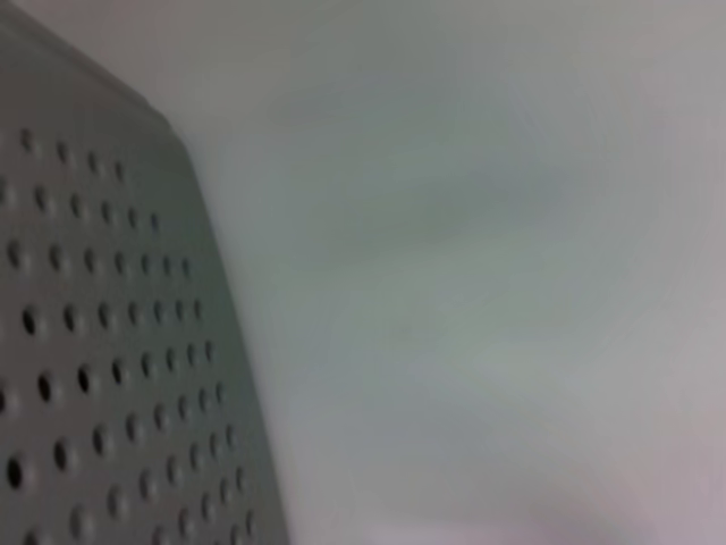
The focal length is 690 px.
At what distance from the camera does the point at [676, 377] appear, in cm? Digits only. 17.9
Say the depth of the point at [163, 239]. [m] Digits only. 0.156
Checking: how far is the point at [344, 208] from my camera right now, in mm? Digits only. 193
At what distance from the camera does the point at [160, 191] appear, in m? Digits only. 0.163
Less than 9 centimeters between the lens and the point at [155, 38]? No.
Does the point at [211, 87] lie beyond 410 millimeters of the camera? No.
